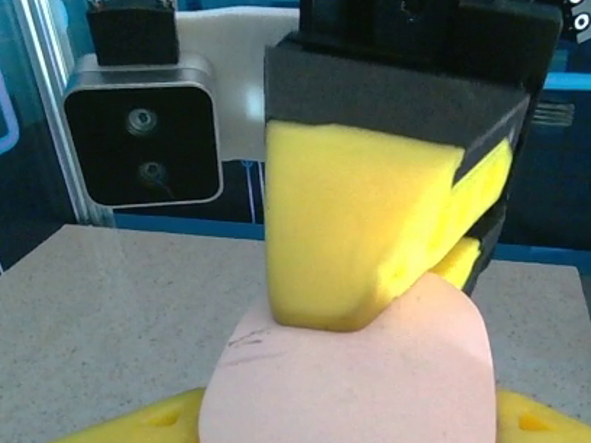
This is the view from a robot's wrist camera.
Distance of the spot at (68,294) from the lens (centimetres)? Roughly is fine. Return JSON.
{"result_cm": 69}
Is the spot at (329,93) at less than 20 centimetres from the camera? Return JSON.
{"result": true}
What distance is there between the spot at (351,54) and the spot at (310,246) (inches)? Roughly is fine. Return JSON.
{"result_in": 3}
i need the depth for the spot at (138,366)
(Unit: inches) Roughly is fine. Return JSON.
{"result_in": 22}
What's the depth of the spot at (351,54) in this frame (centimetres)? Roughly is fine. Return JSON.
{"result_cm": 14}
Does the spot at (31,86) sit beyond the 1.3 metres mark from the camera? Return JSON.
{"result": false}
